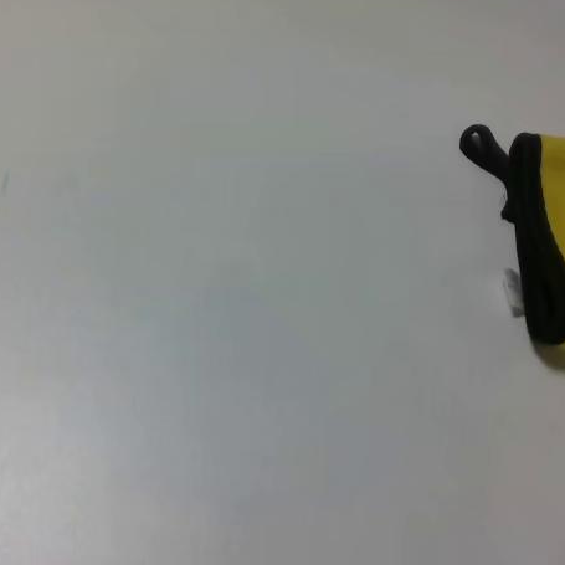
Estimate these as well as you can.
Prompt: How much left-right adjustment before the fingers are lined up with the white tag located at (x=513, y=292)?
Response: 13.2 cm right

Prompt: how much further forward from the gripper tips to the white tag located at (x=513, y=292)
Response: Around 25.5 cm

